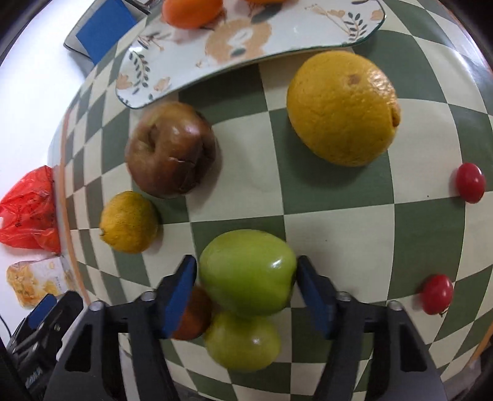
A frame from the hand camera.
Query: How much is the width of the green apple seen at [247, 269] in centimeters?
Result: 5.4 centimeters
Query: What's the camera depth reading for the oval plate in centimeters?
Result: 14.3 centimeters
